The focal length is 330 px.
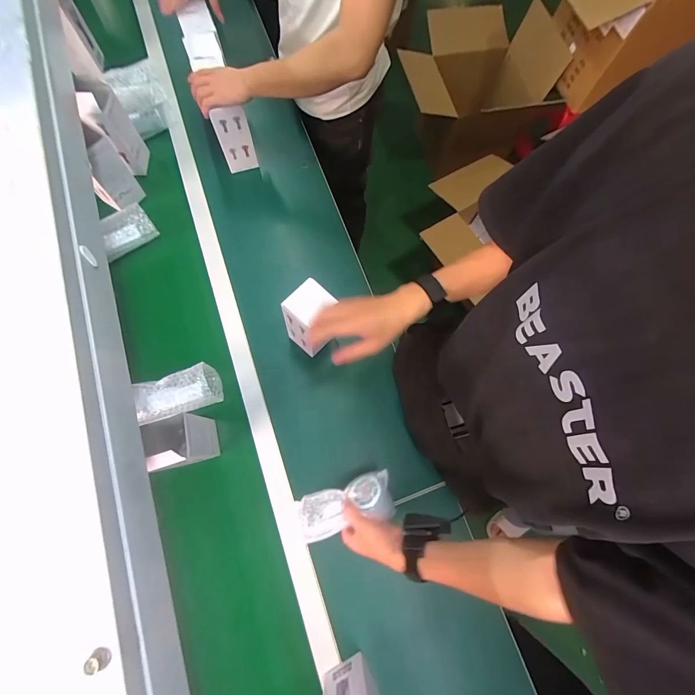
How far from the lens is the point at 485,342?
1.182 ft

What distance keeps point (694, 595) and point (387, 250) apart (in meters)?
1.813

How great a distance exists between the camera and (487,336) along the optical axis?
0.358 meters

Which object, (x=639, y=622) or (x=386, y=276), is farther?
(x=386, y=276)

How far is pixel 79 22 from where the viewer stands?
0.780m

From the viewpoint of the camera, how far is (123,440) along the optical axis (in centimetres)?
24.5

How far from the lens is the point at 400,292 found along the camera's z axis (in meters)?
0.465

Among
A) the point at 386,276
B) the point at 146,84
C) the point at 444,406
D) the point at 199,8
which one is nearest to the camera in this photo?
the point at 444,406

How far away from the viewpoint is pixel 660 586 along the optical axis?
8.95 inches

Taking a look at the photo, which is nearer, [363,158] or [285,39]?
[285,39]

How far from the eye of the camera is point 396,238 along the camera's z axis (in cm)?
182.9

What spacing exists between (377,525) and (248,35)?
126.0 centimetres

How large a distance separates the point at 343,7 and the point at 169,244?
0.554 metres

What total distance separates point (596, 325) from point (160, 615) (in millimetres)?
368

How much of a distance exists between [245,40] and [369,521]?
125.7 centimetres

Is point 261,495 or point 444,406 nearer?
point 444,406

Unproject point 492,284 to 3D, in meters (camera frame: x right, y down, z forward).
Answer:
(0.204, -0.089, 0.458)

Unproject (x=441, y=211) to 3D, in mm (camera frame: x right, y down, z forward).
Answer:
(505, -731, 1756)

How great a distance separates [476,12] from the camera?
1.525 meters

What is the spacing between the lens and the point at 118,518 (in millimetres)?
207

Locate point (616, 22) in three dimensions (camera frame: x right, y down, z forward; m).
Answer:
(0.916, -1.105, 1.109)

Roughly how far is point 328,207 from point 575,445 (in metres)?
0.871

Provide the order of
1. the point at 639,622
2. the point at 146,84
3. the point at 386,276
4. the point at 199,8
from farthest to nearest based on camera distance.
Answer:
the point at 386,276 → the point at 146,84 → the point at 199,8 → the point at 639,622
